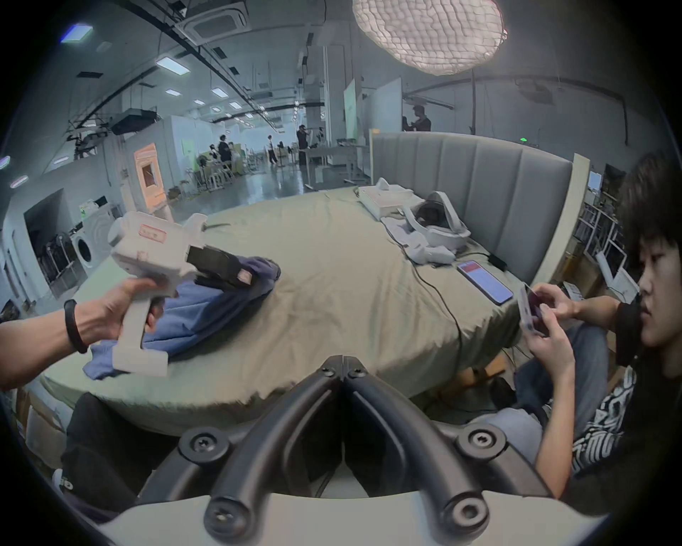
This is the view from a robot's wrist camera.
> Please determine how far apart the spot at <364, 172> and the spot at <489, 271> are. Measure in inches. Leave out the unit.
172.7
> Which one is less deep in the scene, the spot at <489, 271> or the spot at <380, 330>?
spot at <380, 330>
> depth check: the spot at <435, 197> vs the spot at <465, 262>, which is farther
spot at <435, 197>
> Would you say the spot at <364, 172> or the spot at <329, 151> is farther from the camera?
spot at <364, 172>
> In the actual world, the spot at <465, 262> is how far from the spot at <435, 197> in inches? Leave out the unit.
9.6
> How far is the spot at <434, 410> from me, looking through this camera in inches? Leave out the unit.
22.4
